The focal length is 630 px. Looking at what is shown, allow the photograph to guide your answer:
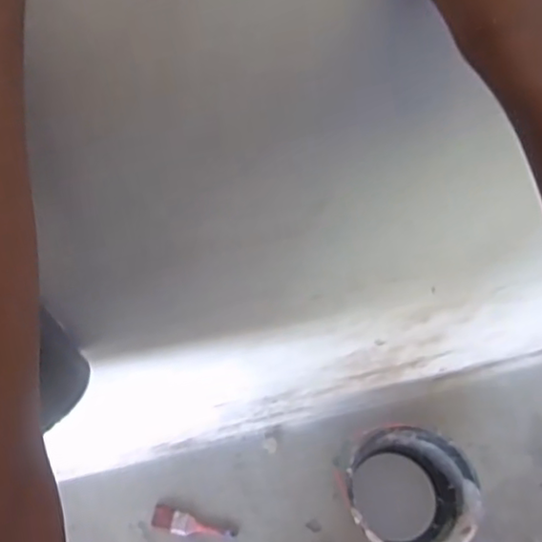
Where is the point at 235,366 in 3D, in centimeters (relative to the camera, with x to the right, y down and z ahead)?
(-6.8, 16.8, 110.6)

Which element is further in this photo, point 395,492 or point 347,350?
point 395,492

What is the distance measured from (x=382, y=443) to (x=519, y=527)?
393 millimetres

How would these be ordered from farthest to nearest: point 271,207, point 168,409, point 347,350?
point 168,409, point 347,350, point 271,207

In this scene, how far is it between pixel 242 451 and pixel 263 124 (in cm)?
122.4

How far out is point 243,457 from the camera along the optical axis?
61.98 inches

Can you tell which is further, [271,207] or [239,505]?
[239,505]

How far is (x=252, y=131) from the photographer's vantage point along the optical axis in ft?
1.624

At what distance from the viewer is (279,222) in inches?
26.38

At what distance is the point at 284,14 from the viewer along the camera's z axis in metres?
0.405

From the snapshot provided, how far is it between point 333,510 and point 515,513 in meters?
0.441

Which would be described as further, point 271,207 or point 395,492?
point 395,492

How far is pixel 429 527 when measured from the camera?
152.6cm

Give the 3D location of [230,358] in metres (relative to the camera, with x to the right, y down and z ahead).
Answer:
(-0.073, 0.146, 1.054)

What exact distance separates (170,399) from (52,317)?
897mm

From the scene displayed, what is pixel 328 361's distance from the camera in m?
1.169

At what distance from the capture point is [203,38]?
0.394 metres

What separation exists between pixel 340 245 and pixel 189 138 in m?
0.339

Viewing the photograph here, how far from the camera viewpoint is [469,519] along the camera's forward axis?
1427 mm

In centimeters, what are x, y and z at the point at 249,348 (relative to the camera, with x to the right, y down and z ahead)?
(-4.0, 12.6, 102.1)

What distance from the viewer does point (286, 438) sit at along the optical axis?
159.9 cm

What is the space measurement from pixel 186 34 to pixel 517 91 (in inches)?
7.65

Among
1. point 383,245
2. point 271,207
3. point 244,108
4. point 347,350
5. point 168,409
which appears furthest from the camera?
point 168,409
